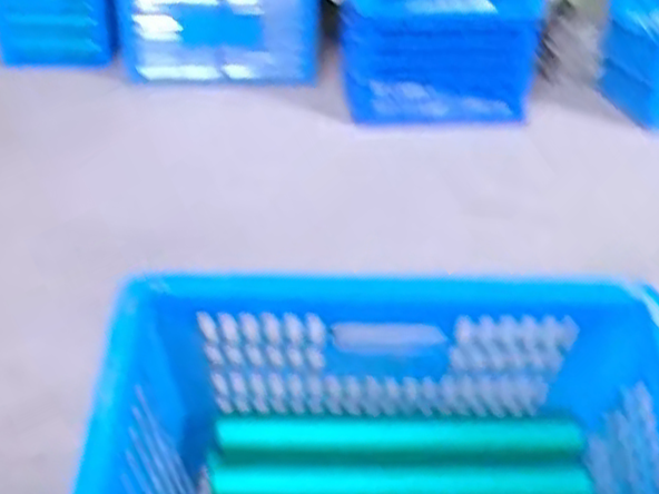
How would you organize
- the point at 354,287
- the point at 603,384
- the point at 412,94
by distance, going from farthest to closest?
the point at 412,94
the point at 603,384
the point at 354,287

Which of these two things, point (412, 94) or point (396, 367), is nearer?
point (396, 367)

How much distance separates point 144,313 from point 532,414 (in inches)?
16.29

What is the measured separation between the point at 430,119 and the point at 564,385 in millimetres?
2228

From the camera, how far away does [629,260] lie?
231.7 centimetres

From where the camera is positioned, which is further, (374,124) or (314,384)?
(374,124)

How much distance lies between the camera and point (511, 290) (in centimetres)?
66.7

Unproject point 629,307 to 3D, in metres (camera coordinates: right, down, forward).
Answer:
(0.248, 0.050, 0.654)

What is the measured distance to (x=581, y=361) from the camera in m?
0.74

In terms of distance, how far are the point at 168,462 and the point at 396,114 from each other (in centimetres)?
227.7

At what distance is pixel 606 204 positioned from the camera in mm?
2311

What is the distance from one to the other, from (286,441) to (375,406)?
9.6 cm

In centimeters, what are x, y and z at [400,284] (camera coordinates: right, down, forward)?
(5.9, 3.1, 66.3)

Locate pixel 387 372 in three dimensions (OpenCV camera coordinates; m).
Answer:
(0.056, 0.120, 0.768)

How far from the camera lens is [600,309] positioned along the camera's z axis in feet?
2.19

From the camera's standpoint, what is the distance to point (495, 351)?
2.355ft

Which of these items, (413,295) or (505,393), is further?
(505,393)

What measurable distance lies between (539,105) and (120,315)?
2.29 metres

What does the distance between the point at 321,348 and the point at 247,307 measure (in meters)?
0.09

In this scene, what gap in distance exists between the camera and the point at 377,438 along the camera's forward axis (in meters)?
0.80

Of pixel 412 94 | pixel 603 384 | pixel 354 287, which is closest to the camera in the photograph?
pixel 354 287

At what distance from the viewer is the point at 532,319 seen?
2.241 feet

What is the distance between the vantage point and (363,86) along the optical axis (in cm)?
278.4
